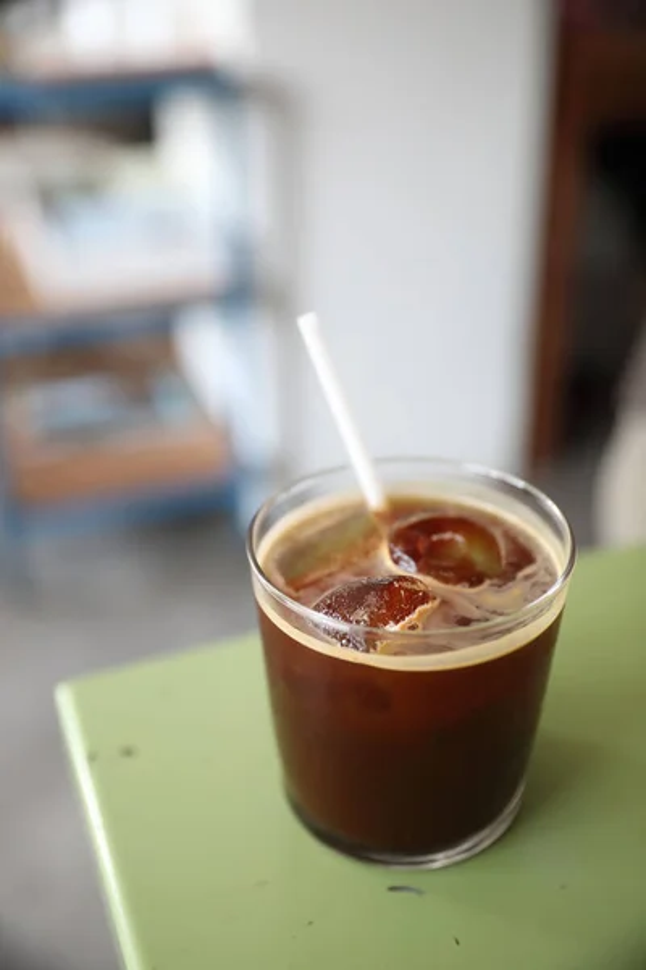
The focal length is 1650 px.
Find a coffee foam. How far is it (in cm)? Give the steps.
Location: (422, 662)
Edge pixels: (254, 587), (564, 590)
Size in the image = √((564 − 254)² + (590 − 587)²) = 310 px
Real size ≈ 8.2 cm
Depth = focal length × real size ÷ size in the image = 1650 × 8.2 ÷ 310 = 43.6 cm
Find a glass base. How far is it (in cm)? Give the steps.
Location: (430, 857)
Edge pixels: (317, 838), (503, 835)
Size in the image = √((503 − 317)² + (838 − 835)²) = 186 px
Real size ≈ 5.2 cm
Depth = focal length × real size ÷ size in the image = 1650 × 5.2 ÷ 186 = 46.1 cm
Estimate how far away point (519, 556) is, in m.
0.47
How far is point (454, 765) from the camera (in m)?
0.45
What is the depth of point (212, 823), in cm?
47.6
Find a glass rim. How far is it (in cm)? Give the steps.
Location: (440, 631)
Edge pixels: (249, 553), (575, 553)
Size in the image = 575 − 249 = 326 px
Real size ≈ 8.4 cm
Depth = focal length × real size ÷ size in the image = 1650 × 8.4 ÷ 326 = 42.5 cm
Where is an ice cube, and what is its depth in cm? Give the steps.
Location: (375, 608)
Edge pixels: (322, 623), (433, 595)
Size in the image = √((433 − 322)² + (623 − 595)²) = 114 px
Real size ≈ 3.0 cm
Depth = focal length × real size ÷ size in the image = 1650 × 3.0 ÷ 114 = 43.4 cm
